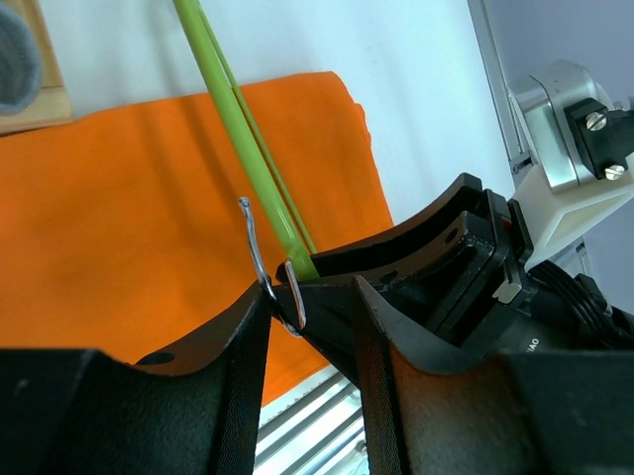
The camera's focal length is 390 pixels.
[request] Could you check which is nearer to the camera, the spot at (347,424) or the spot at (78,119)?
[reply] spot at (78,119)
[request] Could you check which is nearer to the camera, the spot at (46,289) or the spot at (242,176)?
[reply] spot at (46,289)
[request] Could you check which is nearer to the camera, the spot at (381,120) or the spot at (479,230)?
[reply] spot at (479,230)
